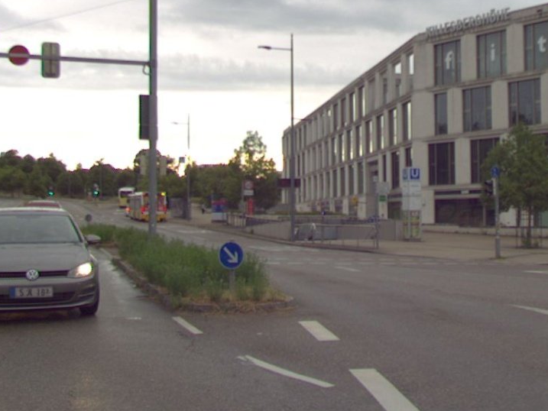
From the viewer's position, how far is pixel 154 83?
2334cm

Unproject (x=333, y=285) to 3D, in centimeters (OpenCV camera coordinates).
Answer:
(136, 175, 1721)

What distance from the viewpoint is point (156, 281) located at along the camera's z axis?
13874 mm

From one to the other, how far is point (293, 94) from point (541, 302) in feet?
86.9

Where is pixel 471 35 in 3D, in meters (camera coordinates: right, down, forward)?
(15.44, -12.85, 58.17)

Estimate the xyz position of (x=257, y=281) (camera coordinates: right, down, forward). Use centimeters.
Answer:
(-25, 116, 1206)

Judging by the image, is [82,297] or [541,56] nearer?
[82,297]

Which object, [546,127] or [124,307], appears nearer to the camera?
[124,307]

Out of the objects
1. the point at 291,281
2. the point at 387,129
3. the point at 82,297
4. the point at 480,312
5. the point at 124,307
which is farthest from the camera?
the point at 387,129

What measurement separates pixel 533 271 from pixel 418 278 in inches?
226

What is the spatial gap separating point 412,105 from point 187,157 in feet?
75.9

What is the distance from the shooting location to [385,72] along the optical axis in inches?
2778

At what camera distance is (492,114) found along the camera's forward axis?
56.8 meters

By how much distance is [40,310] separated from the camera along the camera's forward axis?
1026 centimetres

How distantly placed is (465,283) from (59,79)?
43.5ft

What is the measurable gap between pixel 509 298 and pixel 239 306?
554 cm

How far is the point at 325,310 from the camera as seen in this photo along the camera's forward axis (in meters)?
12.3

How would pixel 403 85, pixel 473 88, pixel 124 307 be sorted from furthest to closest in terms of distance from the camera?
pixel 403 85, pixel 473 88, pixel 124 307

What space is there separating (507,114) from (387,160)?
53.4ft

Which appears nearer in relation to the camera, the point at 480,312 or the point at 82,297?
the point at 82,297

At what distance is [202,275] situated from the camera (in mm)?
13485

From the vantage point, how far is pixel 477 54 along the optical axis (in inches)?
2306

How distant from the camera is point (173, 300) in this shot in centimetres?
1199
